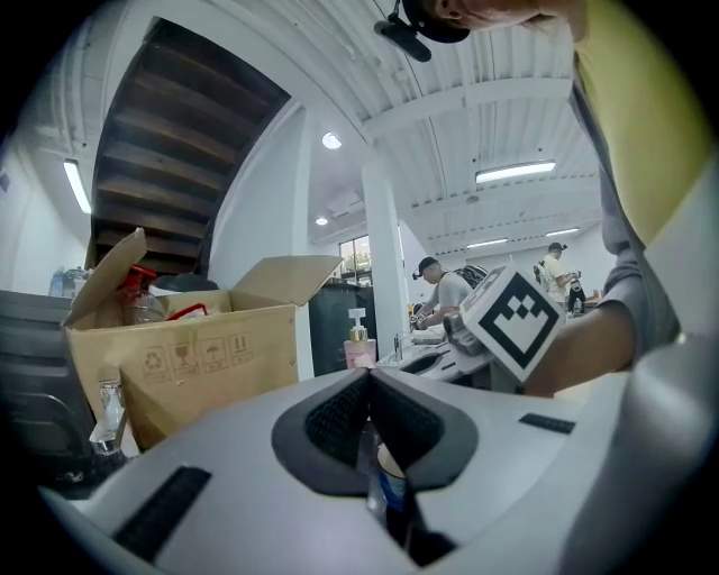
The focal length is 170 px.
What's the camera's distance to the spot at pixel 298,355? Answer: 0.70 m
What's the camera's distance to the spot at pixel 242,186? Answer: 1.31 m
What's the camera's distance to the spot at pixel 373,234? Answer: 1.52 m
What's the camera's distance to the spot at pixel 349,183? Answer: 4.29 m
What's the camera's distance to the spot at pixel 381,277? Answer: 1.45 m
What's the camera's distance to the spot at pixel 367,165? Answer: 1.60 m
